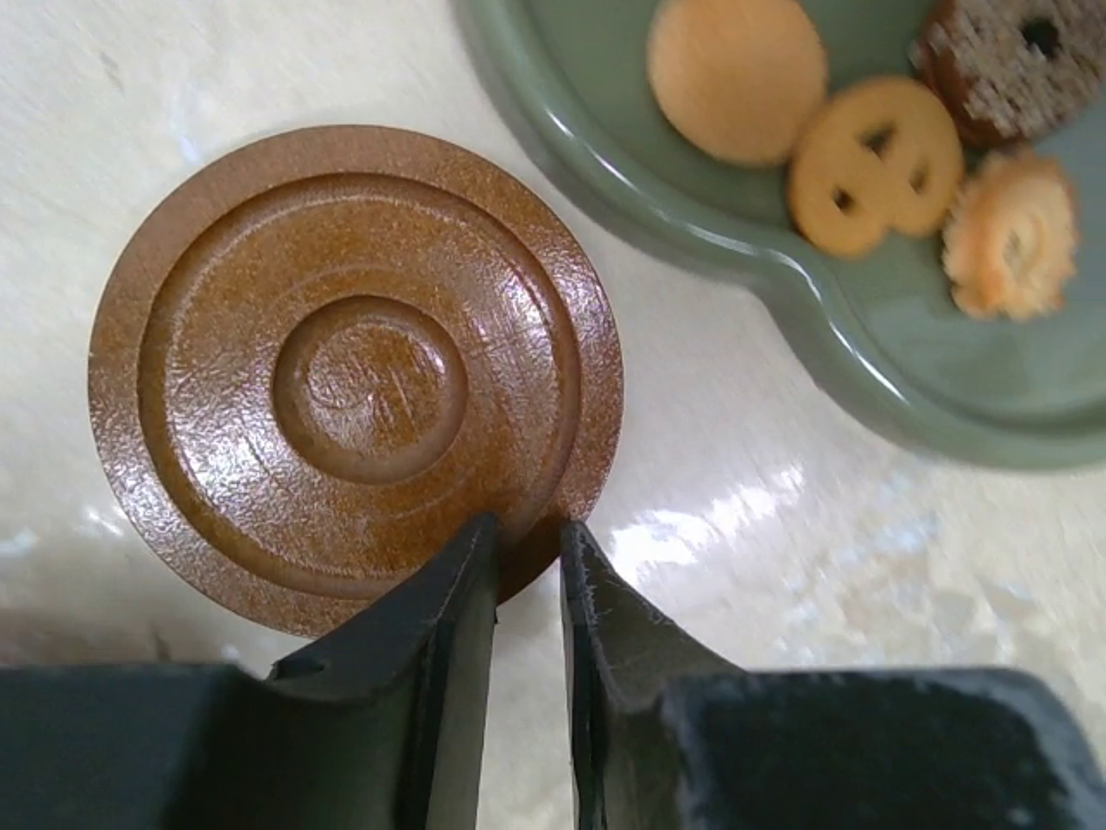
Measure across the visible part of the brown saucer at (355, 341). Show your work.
True size ≈ 11.2 cm
Edges: (92, 424), (613, 323)
Size in pixels = √((613 - 92)² + (424 - 323)²) = 531 px
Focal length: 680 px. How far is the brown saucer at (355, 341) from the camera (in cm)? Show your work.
Depth = focal length × true size / size in pixels = 680 × 11.2 / 531 = 14.3 cm
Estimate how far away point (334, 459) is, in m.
0.147
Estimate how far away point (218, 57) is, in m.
0.141
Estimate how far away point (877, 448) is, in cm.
17.9
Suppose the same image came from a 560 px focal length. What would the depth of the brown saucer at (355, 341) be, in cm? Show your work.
Depth = focal length × true size / size in pixels = 560 × 11.2 / 531 = 11.8 cm
